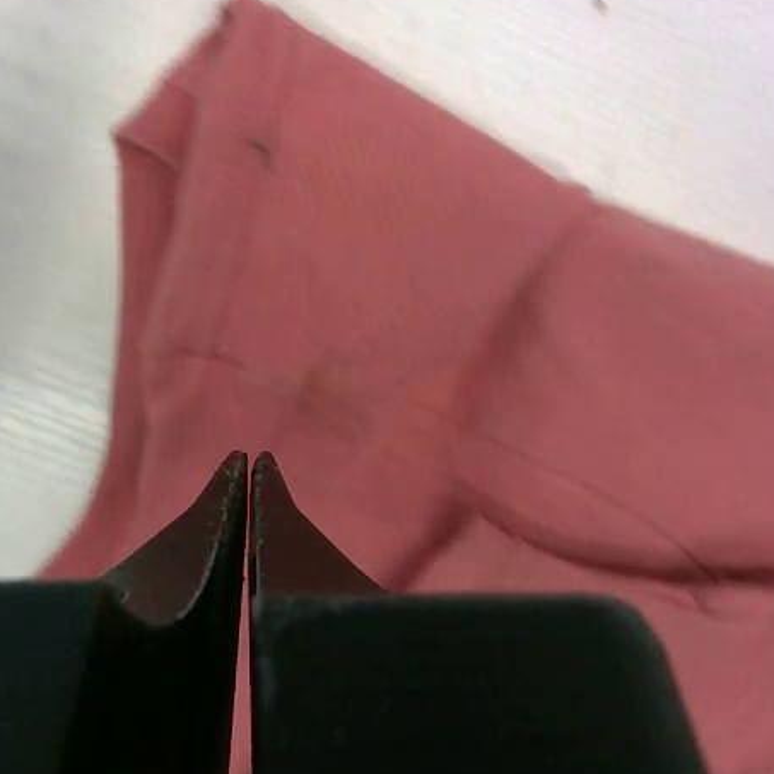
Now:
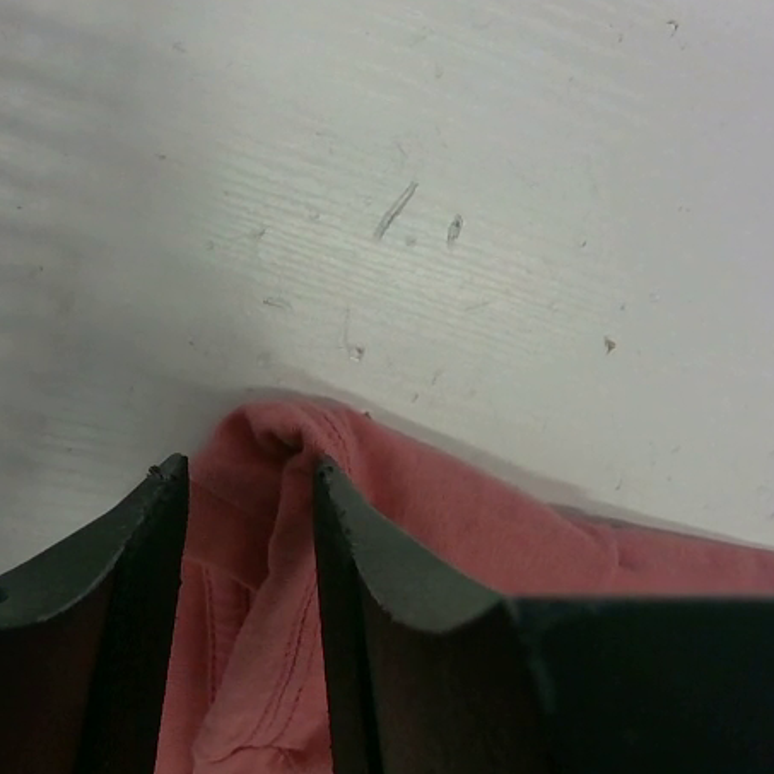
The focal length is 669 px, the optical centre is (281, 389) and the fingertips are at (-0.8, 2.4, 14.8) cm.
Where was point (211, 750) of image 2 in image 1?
[157, 348]
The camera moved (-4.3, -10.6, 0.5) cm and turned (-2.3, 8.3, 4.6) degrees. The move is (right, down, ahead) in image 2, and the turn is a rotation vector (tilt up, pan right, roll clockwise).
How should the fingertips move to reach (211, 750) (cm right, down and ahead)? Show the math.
In image 1: (157, 348)
Lens distortion: small
With the camera's turn undone = (157, 348) rotated by (2.3, -8.3, -4.6) degrees = (49, 333)
Disparity in y = 333 − 750 = -417 px
Pixels from centre = 333 − 389 = -56 px
Depth = (focal length × move down − pixels from centre × move ahead) / disparity = (669 × (-10.6) − (-56) × 0.5) / (-417) = (-7091.4 − (-28)) / (-417) = -7063.4 / (-417) = 16.9 cm
Right of the camera = (x − centre x) × depth / focal length = (211 − 281) × 16.9 / 669 = -1.8 cm
Down from the camera = (y − centre y) × depth / focal length = (750 − 389) × 16.9 / 669 = 9.1 cm
Offset = (right, down, depth) − fingertips = (-1.8, 9.1, 16.9) − (-0.8, 2.4, 14.8) = (-1.0, 6.7, 2.1) cm
Is that point where the fingertips would close? no
